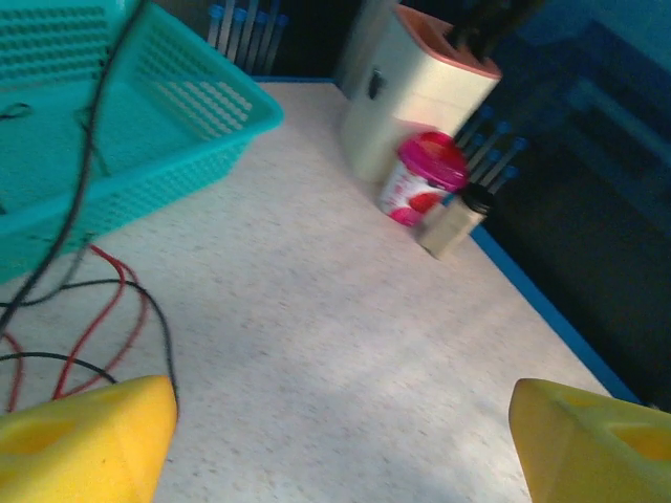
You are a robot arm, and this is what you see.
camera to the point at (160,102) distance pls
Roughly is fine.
51 cm or so.
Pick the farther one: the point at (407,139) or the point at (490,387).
I think the point at (407,139).
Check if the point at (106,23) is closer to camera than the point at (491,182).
Yes
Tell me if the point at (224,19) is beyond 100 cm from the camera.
No
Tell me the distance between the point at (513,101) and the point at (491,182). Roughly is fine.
About 12 cm apart.
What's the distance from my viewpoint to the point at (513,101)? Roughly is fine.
Its depth is about 59 cm.
